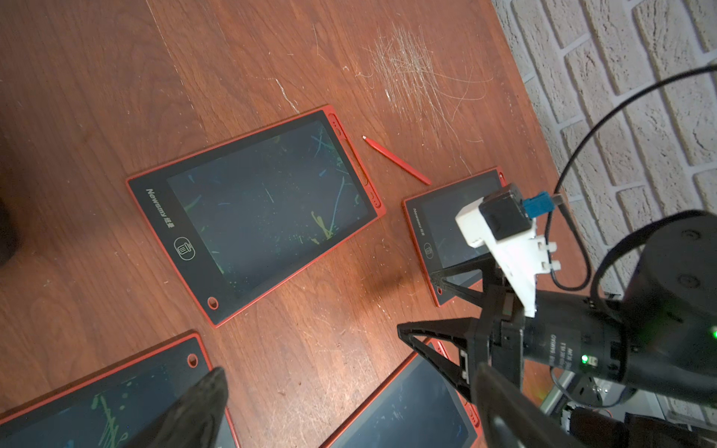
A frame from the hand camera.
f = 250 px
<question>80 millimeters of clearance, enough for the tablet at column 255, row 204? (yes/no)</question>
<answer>no</answer>
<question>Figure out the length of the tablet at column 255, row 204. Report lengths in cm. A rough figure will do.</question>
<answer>approx. 22 centimeters</answer>
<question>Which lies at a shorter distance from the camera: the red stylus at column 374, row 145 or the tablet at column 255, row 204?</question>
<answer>the tablet</answer>
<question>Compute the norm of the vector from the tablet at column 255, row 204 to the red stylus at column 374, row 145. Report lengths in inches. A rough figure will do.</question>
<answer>approx. 6 inches</answer>
